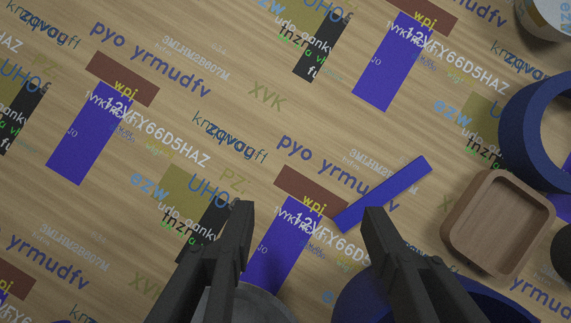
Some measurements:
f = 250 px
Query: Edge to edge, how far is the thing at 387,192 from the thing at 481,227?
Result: 36 millimeters.
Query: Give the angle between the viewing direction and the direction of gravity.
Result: 2 degrees.
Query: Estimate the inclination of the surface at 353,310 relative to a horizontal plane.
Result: 86 degrees.
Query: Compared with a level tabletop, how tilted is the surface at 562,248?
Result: 90 degrees.
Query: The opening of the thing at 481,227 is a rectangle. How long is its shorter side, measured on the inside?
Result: 56 millimeters.
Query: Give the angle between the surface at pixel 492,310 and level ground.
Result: 82 degrees.
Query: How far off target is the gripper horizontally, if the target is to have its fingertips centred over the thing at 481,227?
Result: 169 millimeters.
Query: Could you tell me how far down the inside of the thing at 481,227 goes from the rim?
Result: 8 millimeters.
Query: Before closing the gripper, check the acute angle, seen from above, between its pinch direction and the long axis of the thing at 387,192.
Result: 38 degrees.
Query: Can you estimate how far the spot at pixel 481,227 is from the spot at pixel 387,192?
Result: 86 millimeters.
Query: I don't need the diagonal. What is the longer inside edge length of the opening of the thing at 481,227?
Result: 68 millimeters.
